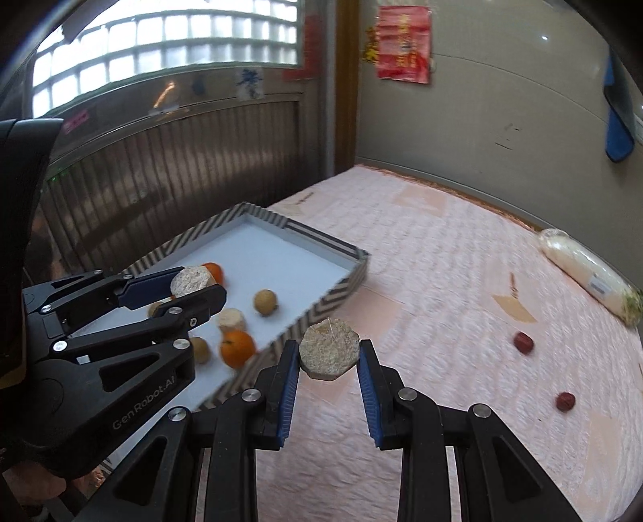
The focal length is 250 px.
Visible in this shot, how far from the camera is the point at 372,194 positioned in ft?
1.57

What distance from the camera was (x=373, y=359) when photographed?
0.10 metres

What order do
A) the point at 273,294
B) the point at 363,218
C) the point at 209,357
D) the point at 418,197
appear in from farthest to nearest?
the point at 418,197
the point at 363,218
the point at 273,294
the point at 209,357

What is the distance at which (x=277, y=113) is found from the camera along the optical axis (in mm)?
494

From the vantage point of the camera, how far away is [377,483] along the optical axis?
0.428ft

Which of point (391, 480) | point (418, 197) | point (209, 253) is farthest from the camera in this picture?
point (418, 197)

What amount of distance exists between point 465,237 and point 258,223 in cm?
34.3

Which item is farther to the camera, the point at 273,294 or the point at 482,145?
the point at 482,145

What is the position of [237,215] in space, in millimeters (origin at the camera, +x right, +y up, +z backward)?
(-133, 109, -360)

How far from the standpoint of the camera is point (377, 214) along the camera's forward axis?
41.2 centimetres

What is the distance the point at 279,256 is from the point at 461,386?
25.7 centimetres

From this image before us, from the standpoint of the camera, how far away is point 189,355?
0.273 ft

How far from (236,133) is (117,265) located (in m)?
0.36

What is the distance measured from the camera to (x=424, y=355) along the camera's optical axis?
0.692ft

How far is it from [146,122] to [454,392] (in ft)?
1.81

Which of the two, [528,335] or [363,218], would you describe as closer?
[528,335]

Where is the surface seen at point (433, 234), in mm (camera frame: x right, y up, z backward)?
(181, 82, -369)

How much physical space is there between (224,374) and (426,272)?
0.26 metres

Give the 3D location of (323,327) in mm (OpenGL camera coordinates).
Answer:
(0, -20, -119)

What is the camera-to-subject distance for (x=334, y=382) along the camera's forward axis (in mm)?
194

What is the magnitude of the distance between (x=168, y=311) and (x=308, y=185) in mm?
694

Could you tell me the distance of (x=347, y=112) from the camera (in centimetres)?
63.5

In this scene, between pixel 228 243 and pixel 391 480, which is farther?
pixel 228 243
